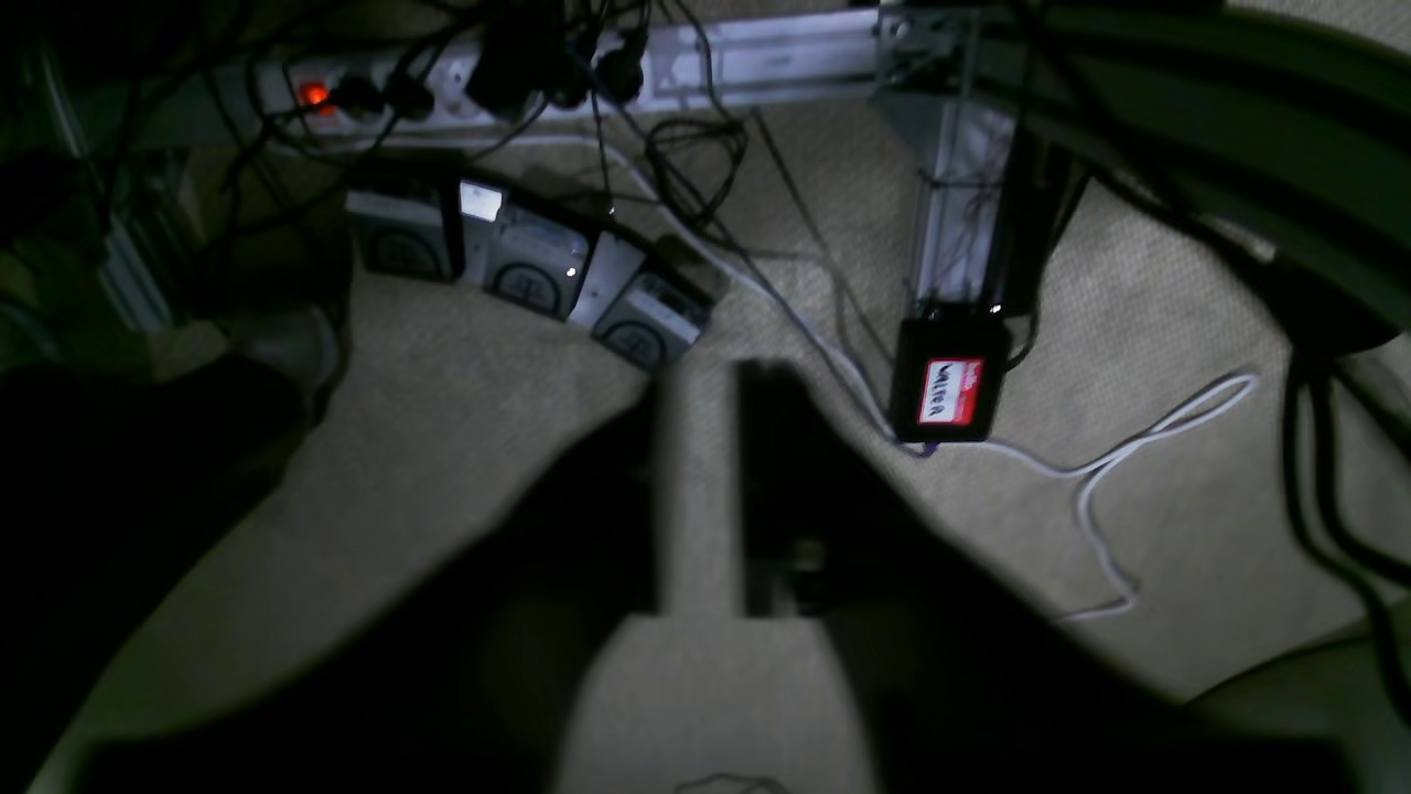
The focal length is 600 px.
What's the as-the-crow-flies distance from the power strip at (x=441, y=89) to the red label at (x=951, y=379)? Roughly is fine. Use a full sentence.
The power strip at (x=441, y=89) and the red label at (x=951, y=379) sit about 51cm from each other.
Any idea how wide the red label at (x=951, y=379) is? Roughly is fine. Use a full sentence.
The real-world width of the red label at (x=951, y=379) is close to 6cm.
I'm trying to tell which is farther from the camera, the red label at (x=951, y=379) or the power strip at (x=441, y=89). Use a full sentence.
Ranking the red label at (x=951, y=379) and the power strip at (x=441, y=89) by depth, the farther comes out as the red label.
